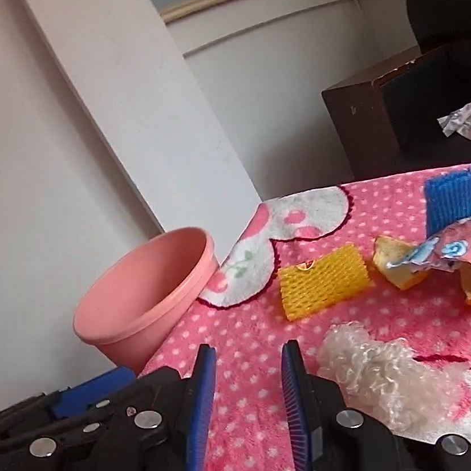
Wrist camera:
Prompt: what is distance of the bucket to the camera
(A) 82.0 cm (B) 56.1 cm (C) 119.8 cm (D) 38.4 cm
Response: B

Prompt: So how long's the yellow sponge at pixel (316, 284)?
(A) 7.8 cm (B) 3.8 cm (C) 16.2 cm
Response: A

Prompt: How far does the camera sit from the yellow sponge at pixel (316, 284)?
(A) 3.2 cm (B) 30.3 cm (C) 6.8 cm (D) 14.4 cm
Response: B

